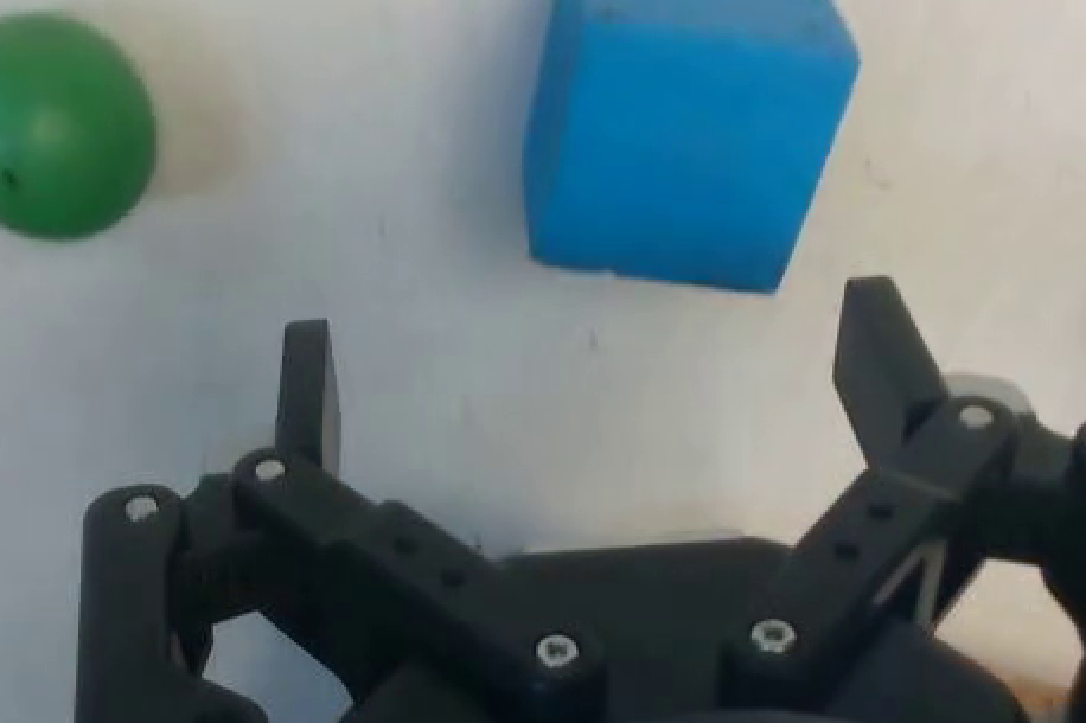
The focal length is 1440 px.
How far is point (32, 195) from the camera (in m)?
0.282
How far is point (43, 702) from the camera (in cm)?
43.1
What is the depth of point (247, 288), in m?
0.342
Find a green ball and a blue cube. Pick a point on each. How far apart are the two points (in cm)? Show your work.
Green ball: pixel (46, 124), depth ≈ 27.5 cm
Blue cube: pixel (684, 110), depth ≈ 25.6 cm
Offset across the image ≈ 11.7 cm
Depth offset = 27.5 - 25.6 = 1.9 cm
Distance = √(offset across the image² + depth offset²) = √(11.7² + 1.9²) = 11.9 cm
